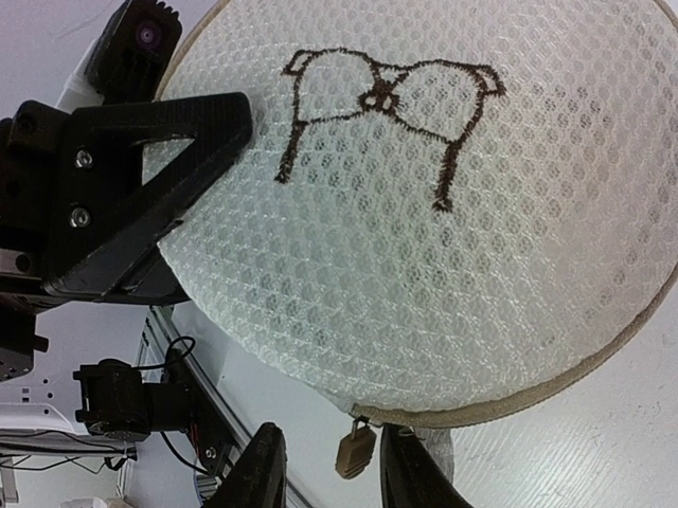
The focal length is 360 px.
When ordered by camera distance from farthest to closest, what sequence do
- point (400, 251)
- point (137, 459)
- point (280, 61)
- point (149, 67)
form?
point (137, 459), point (149, 67), point (280, 61), point (400, 251)

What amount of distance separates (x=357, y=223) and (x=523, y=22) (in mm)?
63

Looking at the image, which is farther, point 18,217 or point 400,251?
point 18,217

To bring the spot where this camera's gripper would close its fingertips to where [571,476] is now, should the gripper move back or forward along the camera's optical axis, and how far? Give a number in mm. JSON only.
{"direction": "forward", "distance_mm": 61}

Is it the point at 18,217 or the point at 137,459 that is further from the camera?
the point at 137,459

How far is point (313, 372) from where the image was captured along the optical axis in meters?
0.08

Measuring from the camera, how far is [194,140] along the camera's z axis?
9.1 centimetres

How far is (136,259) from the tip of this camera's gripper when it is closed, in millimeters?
80

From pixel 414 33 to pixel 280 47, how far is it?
40 millimetres

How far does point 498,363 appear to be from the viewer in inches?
2.43

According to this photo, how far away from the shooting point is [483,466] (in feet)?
0.64

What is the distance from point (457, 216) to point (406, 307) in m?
0.02

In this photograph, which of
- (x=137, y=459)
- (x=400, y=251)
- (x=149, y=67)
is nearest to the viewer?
(x=400, y=251)

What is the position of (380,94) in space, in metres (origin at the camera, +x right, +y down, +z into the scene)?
(0.011, -0.038, 0.079)

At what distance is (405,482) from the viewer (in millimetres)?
66

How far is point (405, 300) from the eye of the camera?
7.1 cm

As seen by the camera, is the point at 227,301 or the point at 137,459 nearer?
the point at 227,301

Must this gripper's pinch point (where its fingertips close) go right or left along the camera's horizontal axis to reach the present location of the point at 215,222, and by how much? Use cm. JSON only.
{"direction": "left", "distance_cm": 3.1}

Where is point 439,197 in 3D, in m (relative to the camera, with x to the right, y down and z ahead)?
(0.022, -0.012, 0.071)

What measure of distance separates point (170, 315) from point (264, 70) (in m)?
0.53

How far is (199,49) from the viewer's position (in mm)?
110

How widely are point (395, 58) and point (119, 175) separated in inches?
3.79

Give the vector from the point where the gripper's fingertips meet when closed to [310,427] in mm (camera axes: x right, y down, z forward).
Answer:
(-19, 104, 210)

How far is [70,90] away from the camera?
0.13m

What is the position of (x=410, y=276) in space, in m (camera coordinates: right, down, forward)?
(0.016, 0.004, 0.071)

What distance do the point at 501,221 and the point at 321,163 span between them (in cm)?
4.2

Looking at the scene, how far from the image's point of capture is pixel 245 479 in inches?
2.55
